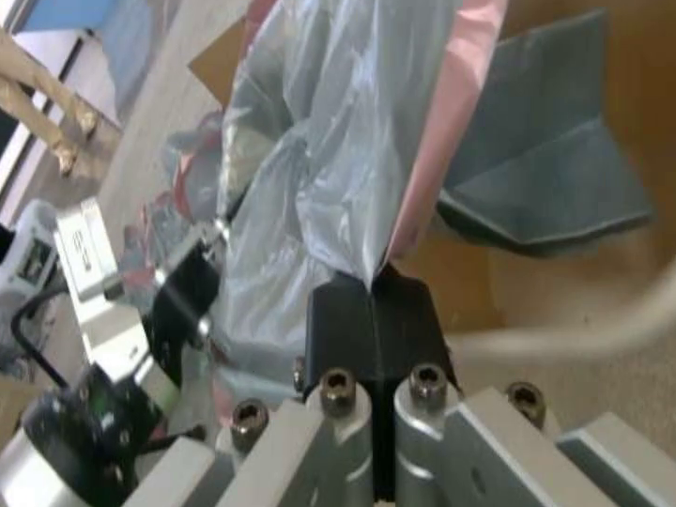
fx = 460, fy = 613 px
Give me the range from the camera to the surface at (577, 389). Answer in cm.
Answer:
It's about 51.5 centimetres away.
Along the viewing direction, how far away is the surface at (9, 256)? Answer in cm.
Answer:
233.7 centimetres, roughly.
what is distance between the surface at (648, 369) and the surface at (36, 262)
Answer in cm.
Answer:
Roughly 265.4 centimetres.
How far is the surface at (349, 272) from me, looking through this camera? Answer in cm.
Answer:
13.0 centimetres, roughly.
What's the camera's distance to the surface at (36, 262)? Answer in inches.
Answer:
Maybe 92.2 inches.
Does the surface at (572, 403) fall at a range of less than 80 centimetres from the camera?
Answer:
yes
